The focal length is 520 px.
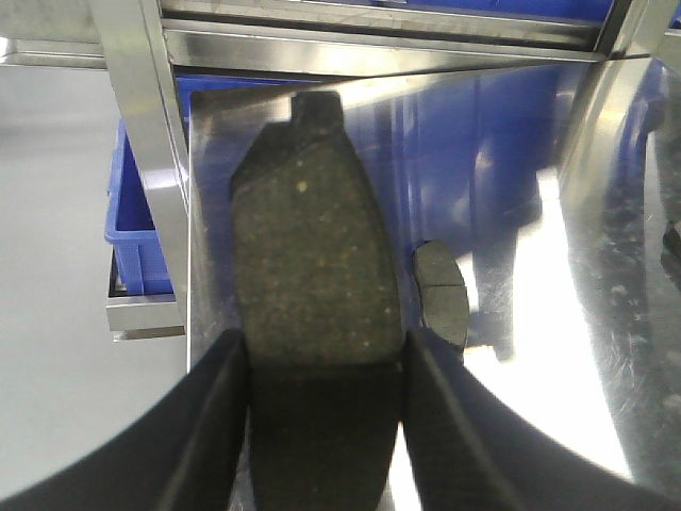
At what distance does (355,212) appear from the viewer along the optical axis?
10.5 cm

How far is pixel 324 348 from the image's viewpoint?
10.6 centimetres

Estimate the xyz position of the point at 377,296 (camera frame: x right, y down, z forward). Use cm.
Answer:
(1.0, 1.3, 10.5)

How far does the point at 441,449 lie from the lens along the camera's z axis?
0.085 m

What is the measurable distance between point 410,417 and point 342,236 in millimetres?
40

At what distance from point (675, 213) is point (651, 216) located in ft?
0.078

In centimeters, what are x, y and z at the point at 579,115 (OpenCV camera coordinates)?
(27.9, -12.9, 58.3)

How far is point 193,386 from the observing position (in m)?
0.090

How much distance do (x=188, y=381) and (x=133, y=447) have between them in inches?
0.88

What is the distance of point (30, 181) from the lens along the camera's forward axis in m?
1.753

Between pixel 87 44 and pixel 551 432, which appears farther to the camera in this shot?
pixel 87 44

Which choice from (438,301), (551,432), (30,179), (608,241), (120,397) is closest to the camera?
(551,432)

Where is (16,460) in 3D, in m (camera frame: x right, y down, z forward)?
(-0.651, 0.478, 1.105)

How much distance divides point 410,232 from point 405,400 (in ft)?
1.124

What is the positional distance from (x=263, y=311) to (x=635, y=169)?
52.2 centimetres

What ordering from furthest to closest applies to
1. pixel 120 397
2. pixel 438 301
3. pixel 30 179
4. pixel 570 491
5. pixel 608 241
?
pixel 30 179 → pixel 120 397 → pixel 608 241 → pixel 438 301 → pixel 570 491

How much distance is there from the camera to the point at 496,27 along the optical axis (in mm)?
682

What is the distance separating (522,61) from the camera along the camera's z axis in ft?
2.196

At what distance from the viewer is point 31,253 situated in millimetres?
1520

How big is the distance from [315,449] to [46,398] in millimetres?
1310

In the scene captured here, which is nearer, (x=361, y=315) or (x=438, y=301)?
(x=361, y=315)

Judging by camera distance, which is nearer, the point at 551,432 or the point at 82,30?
the point at 551,432

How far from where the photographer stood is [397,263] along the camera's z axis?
0.421 m
